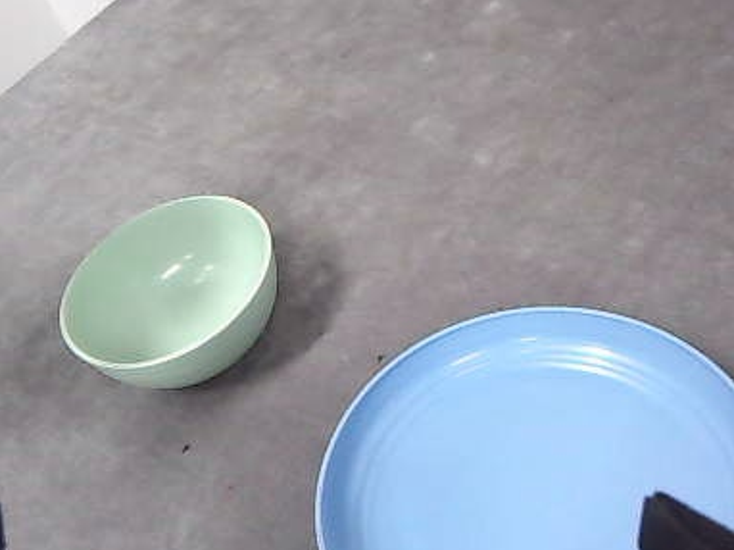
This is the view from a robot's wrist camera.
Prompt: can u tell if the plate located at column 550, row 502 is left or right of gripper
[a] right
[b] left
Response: [a] right

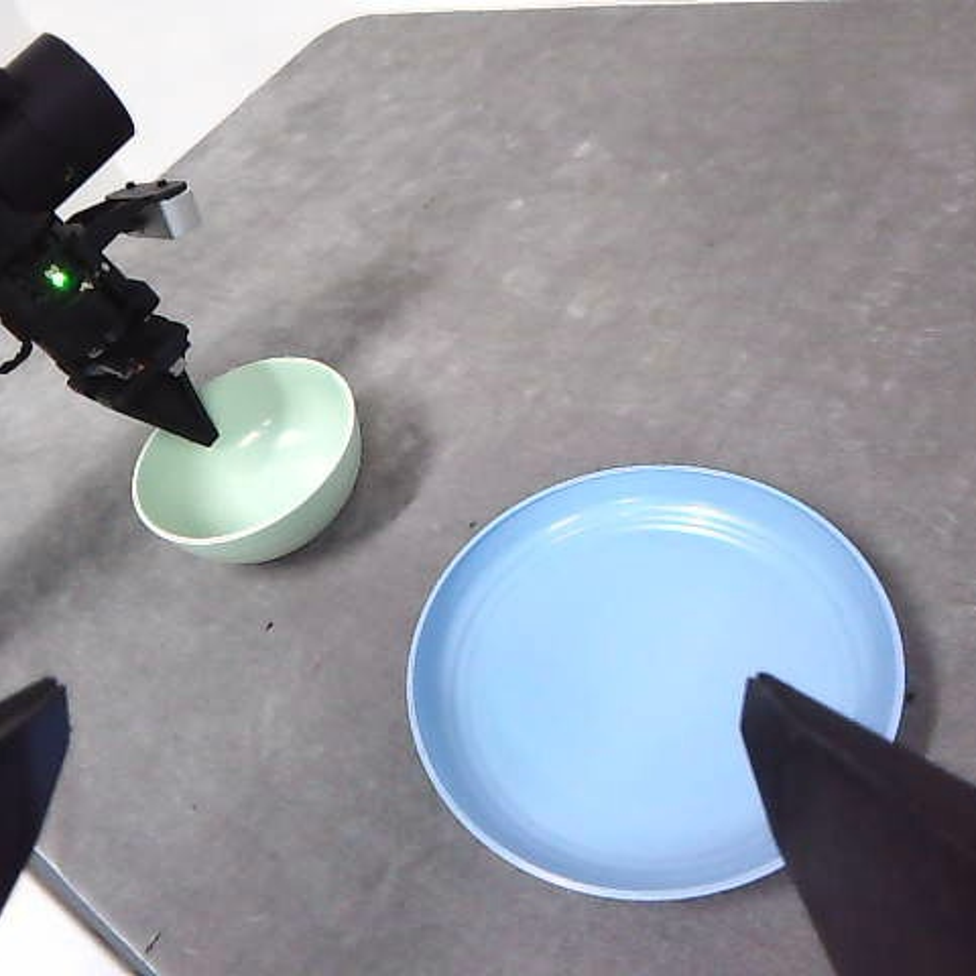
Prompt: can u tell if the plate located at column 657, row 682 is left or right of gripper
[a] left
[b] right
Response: [b] right

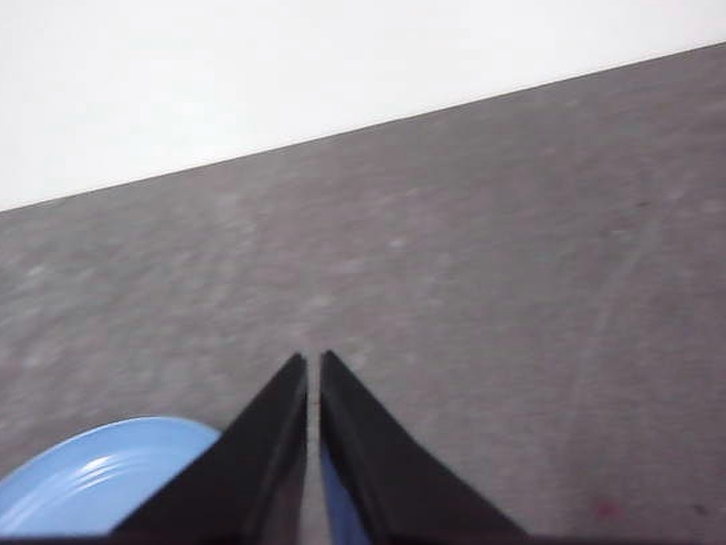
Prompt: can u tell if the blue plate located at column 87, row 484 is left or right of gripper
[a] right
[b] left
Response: [b] left

